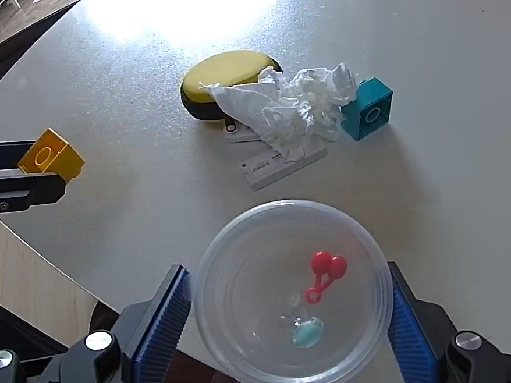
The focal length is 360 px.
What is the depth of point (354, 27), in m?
0.321
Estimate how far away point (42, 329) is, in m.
0.647
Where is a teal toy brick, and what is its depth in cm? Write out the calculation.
Location: (366, 113)
Edge pixels: (349, 135), (385, 86)
Size in pixels = √((385 - 349)² + (135 - 86)²) = 61 px
Real size ≈ 4.2 cm
Depth = focal length · real size / size in pixels = 360 · 4.2 / 61 = 24.8 cm
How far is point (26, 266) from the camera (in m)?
0.739
